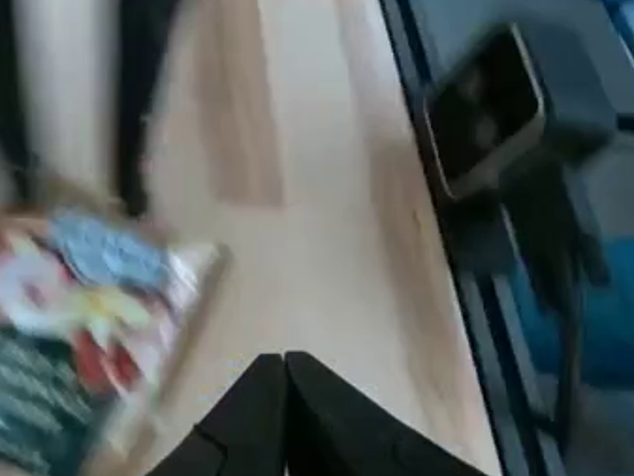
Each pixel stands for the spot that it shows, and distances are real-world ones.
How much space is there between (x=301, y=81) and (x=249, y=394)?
169mm

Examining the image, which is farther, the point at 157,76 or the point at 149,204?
the point at 149,204

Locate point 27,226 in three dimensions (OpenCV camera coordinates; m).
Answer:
(-0.082, -0.003, 0.163)

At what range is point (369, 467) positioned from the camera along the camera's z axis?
0.065m

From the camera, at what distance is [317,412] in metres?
0.079

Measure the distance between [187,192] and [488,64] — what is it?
10.4 cm

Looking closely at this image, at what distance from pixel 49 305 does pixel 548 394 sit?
15.6 cm

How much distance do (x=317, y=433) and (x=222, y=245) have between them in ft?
0.377

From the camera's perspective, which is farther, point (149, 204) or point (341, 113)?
point (341, 113)

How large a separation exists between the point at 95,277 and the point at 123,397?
0.116 ft

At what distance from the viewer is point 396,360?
19.0 cm

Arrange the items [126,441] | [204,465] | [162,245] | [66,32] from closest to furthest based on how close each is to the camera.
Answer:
[204,465] < [126,441] < [162,245] < [66,32]

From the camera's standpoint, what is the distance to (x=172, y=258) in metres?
0.177

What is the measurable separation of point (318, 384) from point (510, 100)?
136 millimetres

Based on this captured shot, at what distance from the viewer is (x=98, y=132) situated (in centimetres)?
18.7

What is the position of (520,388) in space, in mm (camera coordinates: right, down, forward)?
(65, 49, 205)

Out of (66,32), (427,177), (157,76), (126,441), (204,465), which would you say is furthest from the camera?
(427,177)

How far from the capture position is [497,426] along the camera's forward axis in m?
0.193

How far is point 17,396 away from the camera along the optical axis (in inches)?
5.53

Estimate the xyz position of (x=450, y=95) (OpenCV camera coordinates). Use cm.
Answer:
(4.4, -4.8, 21.9)

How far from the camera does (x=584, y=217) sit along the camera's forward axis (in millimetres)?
191

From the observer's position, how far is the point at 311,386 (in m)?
0.088

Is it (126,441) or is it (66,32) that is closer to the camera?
(126,441)
